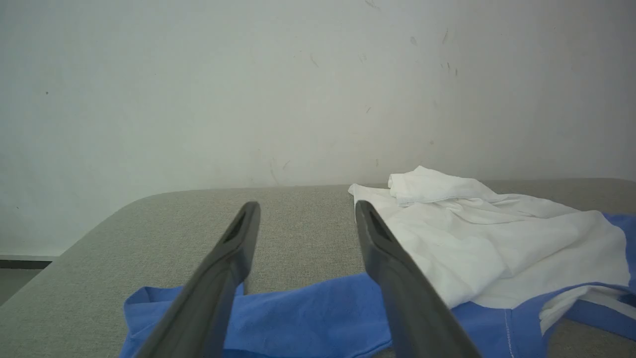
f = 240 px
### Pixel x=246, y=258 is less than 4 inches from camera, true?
yes

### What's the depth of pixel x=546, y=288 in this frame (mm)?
219 millimetres

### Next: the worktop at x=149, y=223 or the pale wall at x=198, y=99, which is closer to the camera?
the worktop

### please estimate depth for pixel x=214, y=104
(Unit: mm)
553 millimetres

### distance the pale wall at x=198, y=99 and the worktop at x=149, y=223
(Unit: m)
0.294 metres

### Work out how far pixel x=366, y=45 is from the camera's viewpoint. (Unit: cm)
49.2 centimetres

